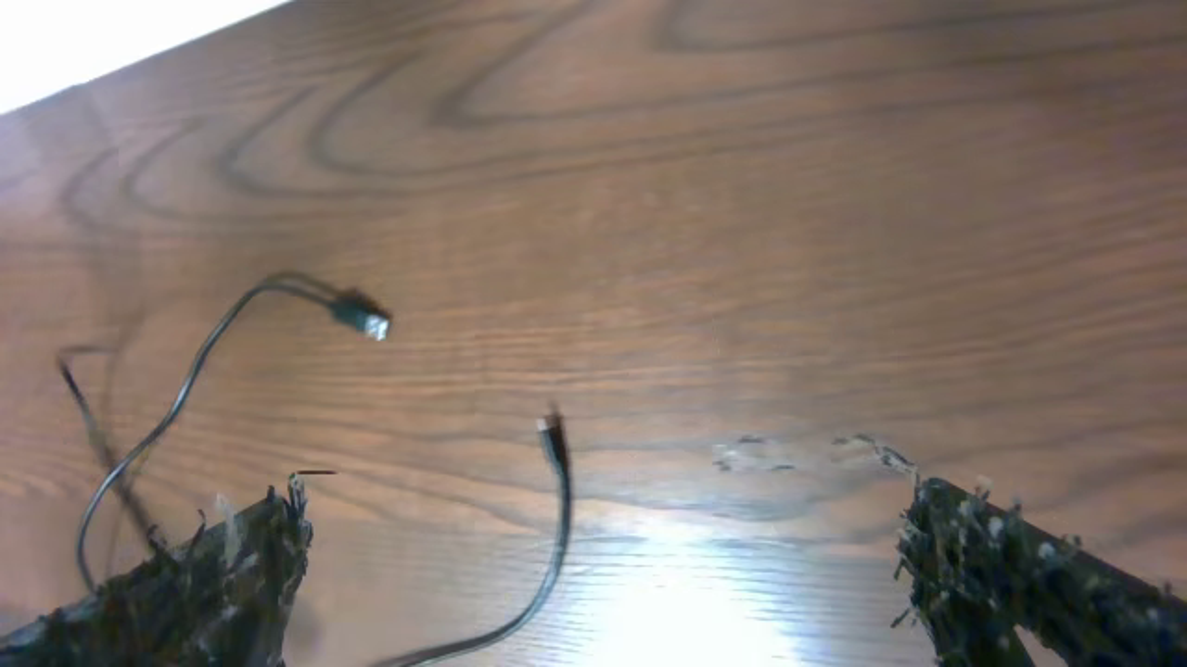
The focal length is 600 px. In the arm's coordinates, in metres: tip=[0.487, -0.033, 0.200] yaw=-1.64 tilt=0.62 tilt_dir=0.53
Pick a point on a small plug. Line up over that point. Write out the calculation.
Small plug: at (360, 314)
Spot straight below the gripper: (754, 435)
Gap right in the image ≈ -0.239 m
Gap up in the image ≈ 0.065 m
Image right, in the arm's axes = (cos(yaw), sin(yaw)) = (cos(-1.64), sin(-1.64)) = (-0.069, -0.998)
Image up, in the arm's axes = (-sin(yaw), cos(yaw)) = (0.998, -0.069)
Move = gap right * image right + gap up * image up = -0.239 * (-0.069, -0.998) + 0.065 * (0.998, -0.069) = (0.081, 0.234) m
Target = tip + move = (0.487, -0.033) + (0.081, 0.234) = (0.568, 0.201) m
Length of the move = sqrt(0.081^2 + 0.234^2) = 0.248 m
Lined up before the move (within 0.02 m)? 0.248 >= 0.02, so no
